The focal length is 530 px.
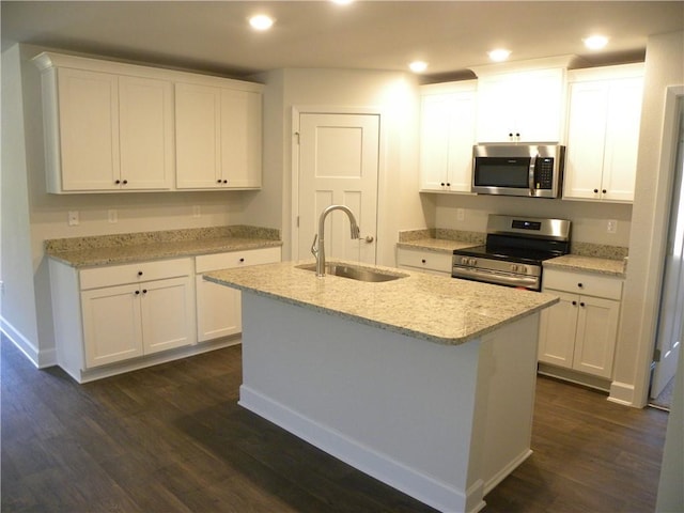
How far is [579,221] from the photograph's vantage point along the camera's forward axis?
4312mm

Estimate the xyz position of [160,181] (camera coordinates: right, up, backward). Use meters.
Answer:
(-1.48, 0.61, -4.28)

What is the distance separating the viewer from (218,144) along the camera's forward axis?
4613 millimetres

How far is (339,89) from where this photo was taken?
458cm

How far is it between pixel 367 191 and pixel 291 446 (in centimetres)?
246

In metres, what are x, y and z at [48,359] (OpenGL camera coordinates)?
(-2.27, -0.80, -4.06)

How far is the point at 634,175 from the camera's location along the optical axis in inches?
147

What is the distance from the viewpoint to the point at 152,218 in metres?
4.59

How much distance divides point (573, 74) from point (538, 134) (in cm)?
49

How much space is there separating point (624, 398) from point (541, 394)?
0.54 metres

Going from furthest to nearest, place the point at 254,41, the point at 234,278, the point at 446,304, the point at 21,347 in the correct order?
the point at 21,347 > the point at 254,41 > the point at 234,278 > the point at 446,304

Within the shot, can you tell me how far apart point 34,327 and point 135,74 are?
6.88 ft

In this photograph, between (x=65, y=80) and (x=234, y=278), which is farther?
(x=65, y=80)

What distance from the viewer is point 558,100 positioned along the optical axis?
3.99 m

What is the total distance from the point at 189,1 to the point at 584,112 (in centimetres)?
285

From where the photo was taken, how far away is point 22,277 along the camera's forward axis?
4180 mm

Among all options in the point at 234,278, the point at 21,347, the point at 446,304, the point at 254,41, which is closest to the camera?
the point at 446,304

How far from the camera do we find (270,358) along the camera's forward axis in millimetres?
3201

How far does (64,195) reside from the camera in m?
4.01

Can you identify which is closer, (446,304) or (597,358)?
(446,304)

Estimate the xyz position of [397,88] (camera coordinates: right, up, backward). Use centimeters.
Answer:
(49, 149, -465)

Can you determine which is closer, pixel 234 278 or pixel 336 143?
pixel 234 278

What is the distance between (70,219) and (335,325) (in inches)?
100.0
